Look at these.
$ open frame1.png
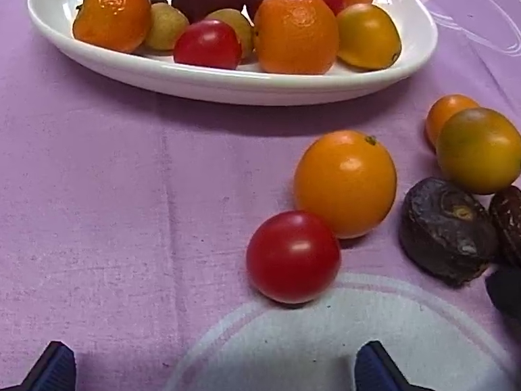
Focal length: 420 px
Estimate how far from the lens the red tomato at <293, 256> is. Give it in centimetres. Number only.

12.2

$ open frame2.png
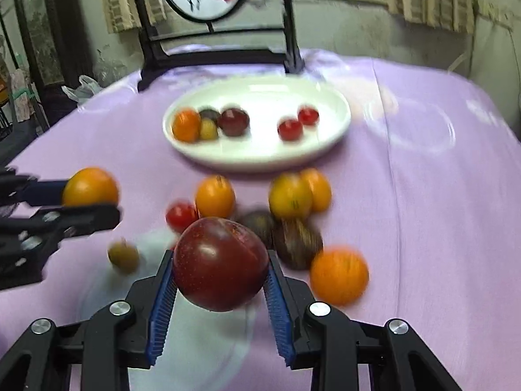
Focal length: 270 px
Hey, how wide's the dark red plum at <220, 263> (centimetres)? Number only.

3.9

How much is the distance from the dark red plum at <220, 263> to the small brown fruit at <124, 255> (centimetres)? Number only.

15.3

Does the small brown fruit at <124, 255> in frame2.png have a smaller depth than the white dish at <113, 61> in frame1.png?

No.

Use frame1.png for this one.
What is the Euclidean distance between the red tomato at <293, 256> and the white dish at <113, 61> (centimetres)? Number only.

10.7

